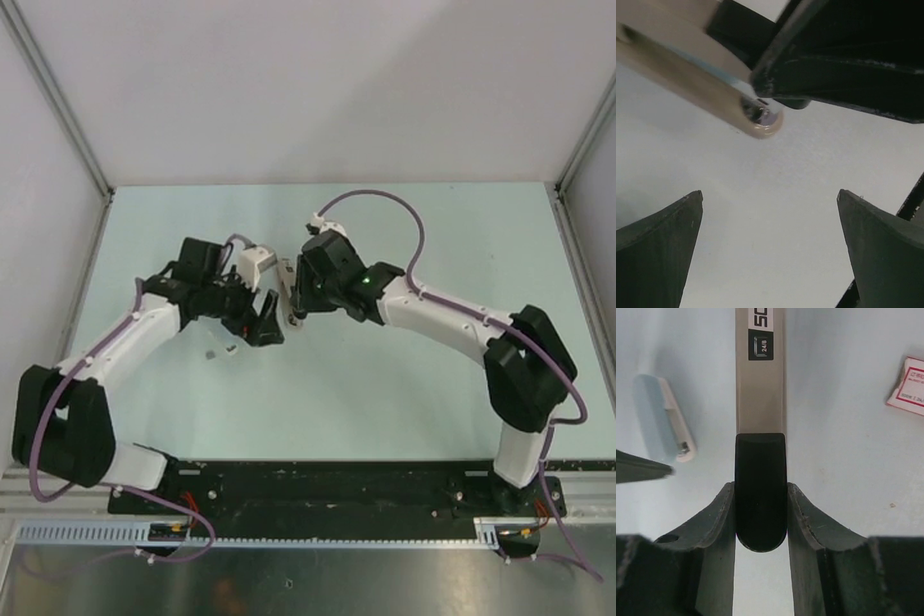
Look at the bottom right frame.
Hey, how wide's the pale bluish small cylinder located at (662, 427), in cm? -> 4.9 cm
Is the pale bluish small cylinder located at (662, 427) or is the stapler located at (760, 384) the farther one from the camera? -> the pale bluish small cylinder
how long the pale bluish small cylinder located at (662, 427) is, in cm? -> 10.4 cm
